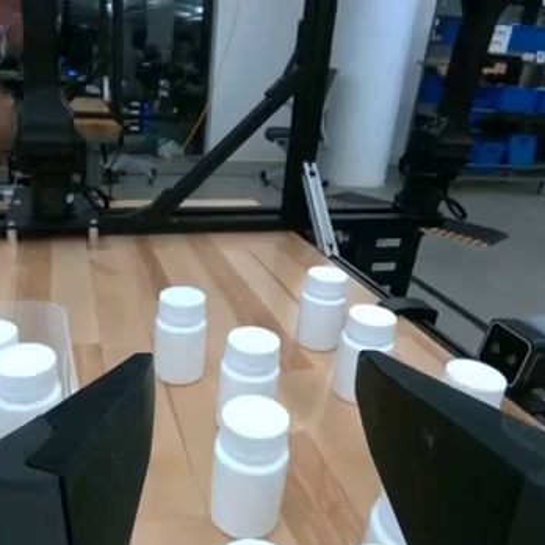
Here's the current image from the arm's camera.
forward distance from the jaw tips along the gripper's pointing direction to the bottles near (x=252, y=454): 113 mm
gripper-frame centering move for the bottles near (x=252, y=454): 8 mm to the right, 110 mm down
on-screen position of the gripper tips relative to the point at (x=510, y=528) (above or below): above
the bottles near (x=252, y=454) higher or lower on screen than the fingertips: lower
